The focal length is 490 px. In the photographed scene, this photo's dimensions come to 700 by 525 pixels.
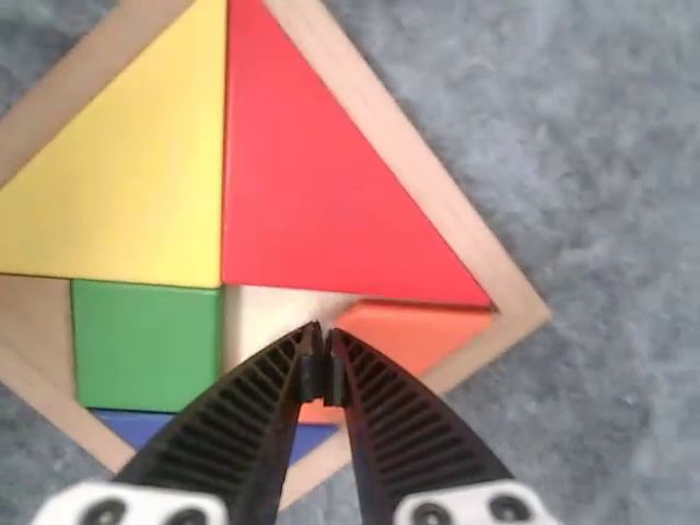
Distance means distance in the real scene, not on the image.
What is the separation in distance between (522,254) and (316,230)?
5.6 cm

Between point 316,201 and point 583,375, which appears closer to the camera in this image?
point 316,201

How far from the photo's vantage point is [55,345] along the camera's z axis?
4.95 inches

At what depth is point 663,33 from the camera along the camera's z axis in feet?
0.393

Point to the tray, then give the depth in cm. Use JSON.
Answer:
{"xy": [520, 314], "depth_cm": 13.3}

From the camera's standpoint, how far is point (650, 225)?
0.133 m

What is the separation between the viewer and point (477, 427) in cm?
14.8

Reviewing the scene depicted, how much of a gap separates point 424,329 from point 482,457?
0.050 m

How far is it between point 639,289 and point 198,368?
122mm

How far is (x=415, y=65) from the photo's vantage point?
4.66 inches

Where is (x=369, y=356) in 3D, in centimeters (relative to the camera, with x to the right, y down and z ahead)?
(0.2, 2.2, 11.6)

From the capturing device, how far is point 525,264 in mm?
134

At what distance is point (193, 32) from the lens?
0.357 ft

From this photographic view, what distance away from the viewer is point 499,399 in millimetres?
145

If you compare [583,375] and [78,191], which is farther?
[583,375]

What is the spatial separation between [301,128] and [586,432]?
0.399ft

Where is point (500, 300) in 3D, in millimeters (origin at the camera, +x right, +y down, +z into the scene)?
(37, 10, 131)

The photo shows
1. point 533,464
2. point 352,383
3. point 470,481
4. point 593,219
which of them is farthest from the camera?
point 533,464
